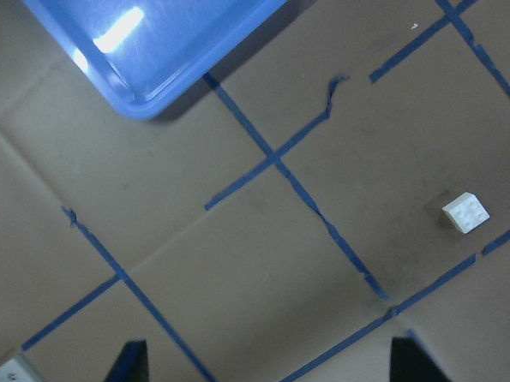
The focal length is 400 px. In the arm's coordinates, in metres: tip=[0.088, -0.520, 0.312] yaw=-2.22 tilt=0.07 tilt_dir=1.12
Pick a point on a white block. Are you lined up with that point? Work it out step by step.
White block: pixel (467, 213)
Going straight down, the gripper lands at: (267, 220)
Error right in the picture: about 0.215 m
Error up in the picture: about 0.009 m
Picture right, in the arm's axes = (cos(yaw), sin(yaw)) = (cos(-2.22), sin(-2.22)) = (-0.605, -0.797)
Picture up, in the arm's axes = (-sin(yaw), cos(yaw)) = (0.797, -0.605)
Move = error right * picture right + error up * picture up = 0.215 * (-0.605, -0.797) + 0.009 * (0.797, -0.605) = (-0.123, -0.177) m
Target = tip + move = (0.088, -0.520) + (-0.123, -0.177) = (-0.035, -0.697) m
Length of the move = sqrt((-0.123)^2 + (-0.177)^2) = 0.216 m
Lined up (within 0.02 m)? 0.216 >= 0.02, so no
